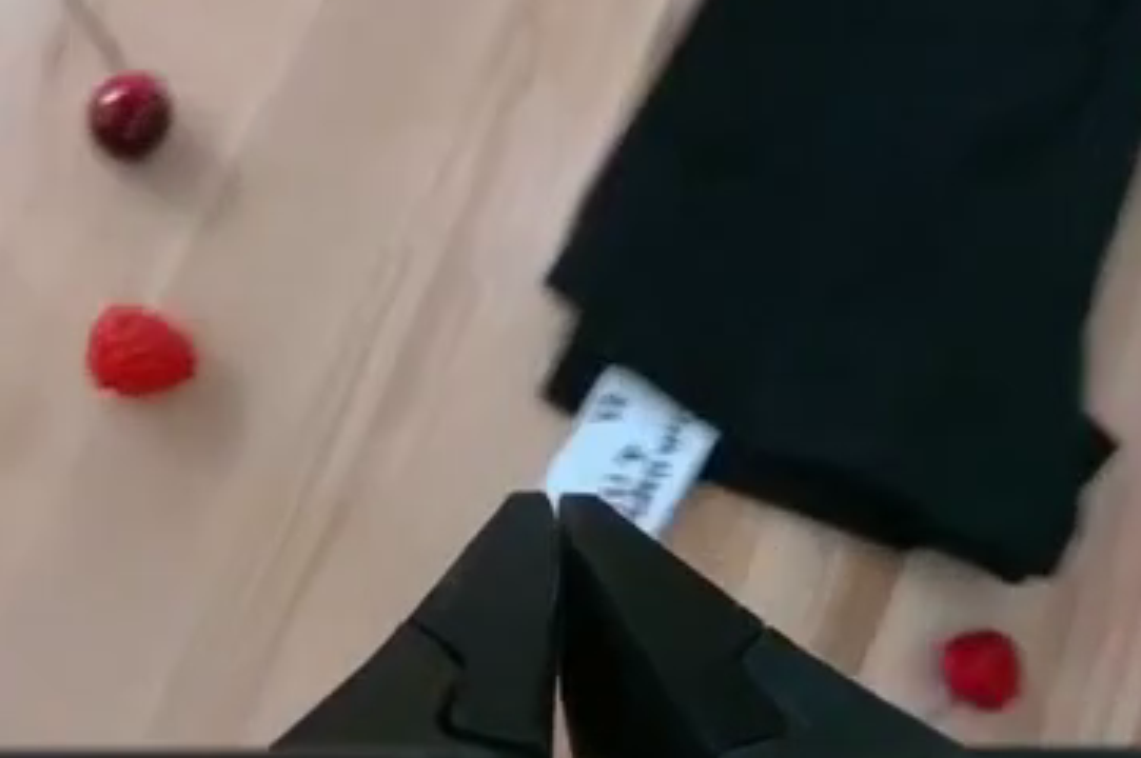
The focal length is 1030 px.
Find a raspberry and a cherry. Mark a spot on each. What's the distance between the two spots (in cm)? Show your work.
Raspberry: at (143, 358), depth ≈ 25.1 cm
Cherry: at (128, 115), depth ≈ 25.9 cm
Gap across the image ≈ 6.2 cm
Depth gap = 25.9 − 25.1 = 0.8 cm
Straight-line distance = √(gap across the image² + depth gap²) = √(6.2² + 0.8²) = 6.3 cm
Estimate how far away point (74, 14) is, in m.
0.273
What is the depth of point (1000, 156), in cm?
30.6
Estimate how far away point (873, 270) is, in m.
0.295
